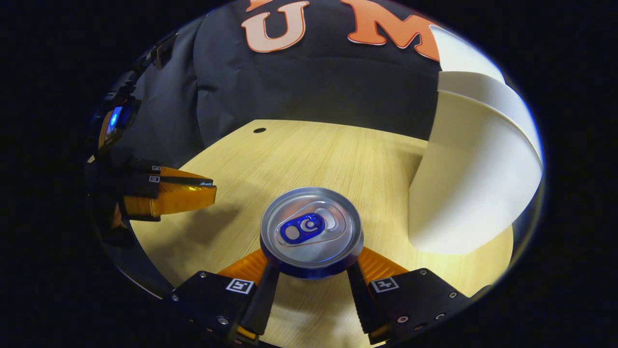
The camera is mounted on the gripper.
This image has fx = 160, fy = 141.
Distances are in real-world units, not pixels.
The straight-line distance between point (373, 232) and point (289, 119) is 65.2 cm.
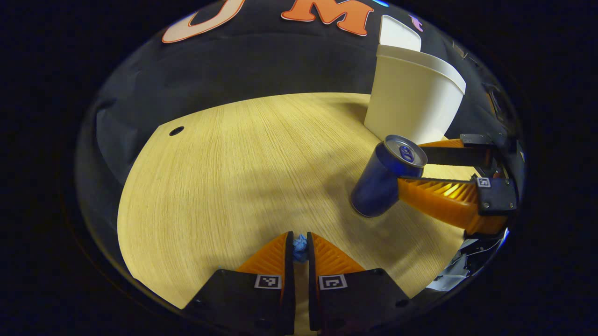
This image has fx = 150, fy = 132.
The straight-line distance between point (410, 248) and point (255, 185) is 25.5 cm.
